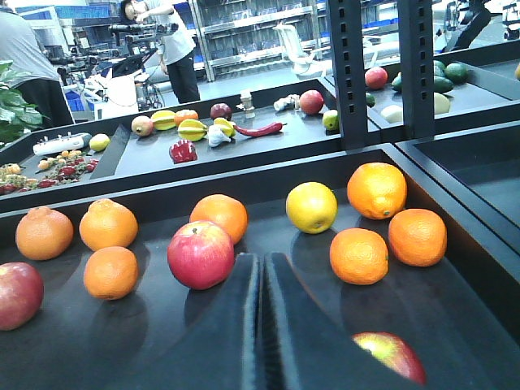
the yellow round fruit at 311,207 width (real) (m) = 0.084
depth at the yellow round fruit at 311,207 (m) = 0.645
